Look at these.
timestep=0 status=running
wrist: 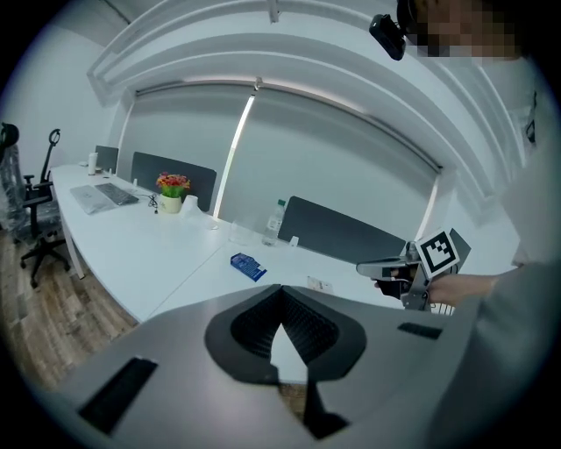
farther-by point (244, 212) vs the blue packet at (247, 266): 56.7 centimetres.
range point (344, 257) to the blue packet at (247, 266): 54.9 centimetres.
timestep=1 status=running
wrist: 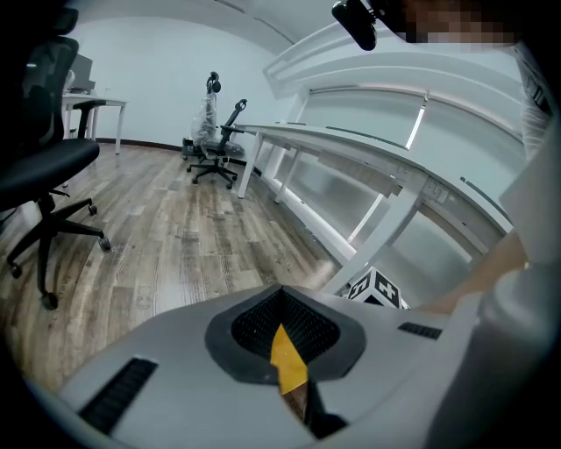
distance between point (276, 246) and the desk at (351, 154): 72.9 centimetres.
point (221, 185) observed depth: 144.4 centimetres.
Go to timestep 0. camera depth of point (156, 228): 39.6 centimetres.
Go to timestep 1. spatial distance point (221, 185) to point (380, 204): 166.3 centimetres.
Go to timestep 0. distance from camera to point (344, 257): 69.4 centimetres.
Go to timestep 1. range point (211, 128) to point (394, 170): 148.7 centimetres.
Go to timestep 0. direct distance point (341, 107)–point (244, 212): 105.6 centimetres.
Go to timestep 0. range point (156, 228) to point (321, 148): 102.8 centimetres.
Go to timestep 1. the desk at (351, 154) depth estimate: 41.9 centimetres.
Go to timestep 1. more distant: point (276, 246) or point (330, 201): Point (330, 201).
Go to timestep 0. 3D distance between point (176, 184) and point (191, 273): 48.5 centimetres.
